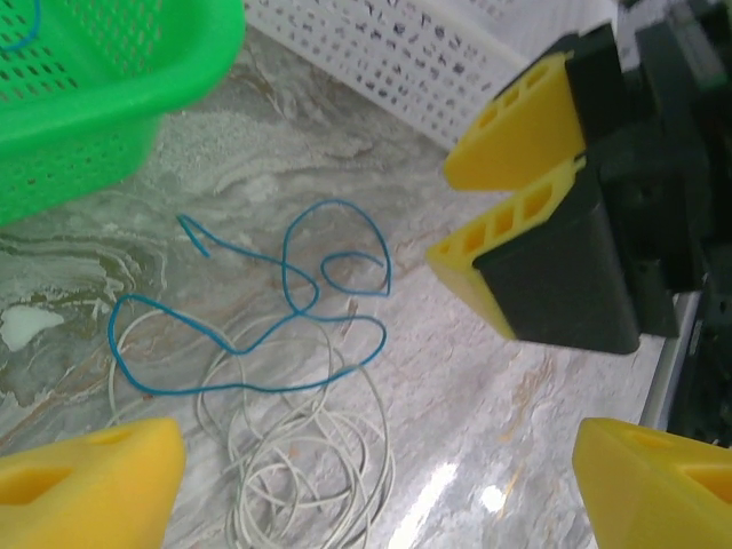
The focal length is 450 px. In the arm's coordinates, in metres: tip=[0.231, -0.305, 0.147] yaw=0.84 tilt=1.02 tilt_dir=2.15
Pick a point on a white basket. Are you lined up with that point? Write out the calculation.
White basket: pixel (430, 60)
Spot straight below the gripper: (261, 490)
Error right in the picture: about 0.057 m
Error up in the picture: about 0.231 m
Picture right, in the arm's axes = (cos(yaw), sin(yaw)) = (cos(0.84), sin(0.84)) = (0.667, 0.745)
Picture up, in the arm's axes = (-sin(yaw), cos(yaw)) = (-0.745, 0.667)
Move = error right * picture right + error up * picture up = 0.057 * (0.667, 0.745) + 0.231 * (-0.745, 0.667) = (-0.134, 0.197) m
Goal = tip + move = (0.231, -0.305) + (-0.134, 0.197) = (0.097, -0.108) m
Length of the move = sqrt((-0.134)^2 + 0.197^2) = 0.238 m
Lined up (within 0.02 m)? 0.238 >= 0.02, so no
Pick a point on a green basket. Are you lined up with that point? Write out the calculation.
Green basket: pixel (74, 119)
Spot straight below the gripper: (261, 490)
Error right in the picture: about -0.086 m
Error up in the picture: about 0.090 m
Picture right, in the arm's axes = (cos(yaw), sin(yaw)) = (cos(0.84), sin(0.84)) = (0.667, 0.745)
Picture up, in the arm's axes = (-sin(yaw), cos(yaw)) = (-0.745, 0.667)
Move = error right * picture right + error up * picture up = -0.086 * (0.667, 0.745) + 0.090 * (-0.745, 0.667) = (-0.124, -0.004) m
Goal = tip + move = (0.231, -0.305) + (-0.124, -0.004) = (0.107, -0.309) m
Length of the move = sqrt((-0.124)^2 + (-0.004)^2) = 0.124 m
Lined up (within 0.02 m)? 0.124 >= 0.02, so no
